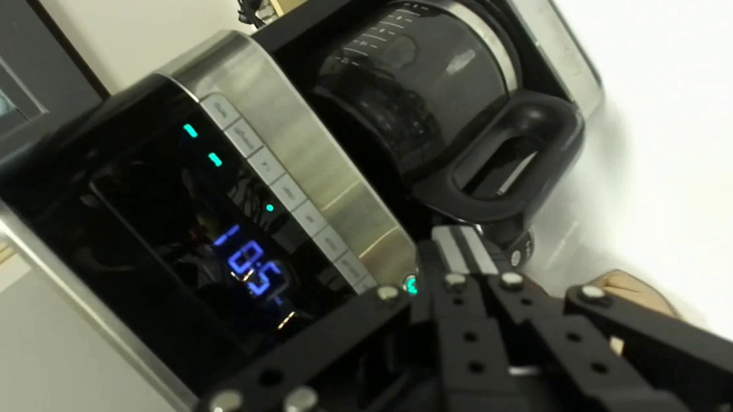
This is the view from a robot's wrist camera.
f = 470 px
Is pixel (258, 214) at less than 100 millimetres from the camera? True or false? False
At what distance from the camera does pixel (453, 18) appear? ~319 millimetres
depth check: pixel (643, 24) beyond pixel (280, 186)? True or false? True
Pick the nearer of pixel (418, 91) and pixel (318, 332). Pixel (318, 332)
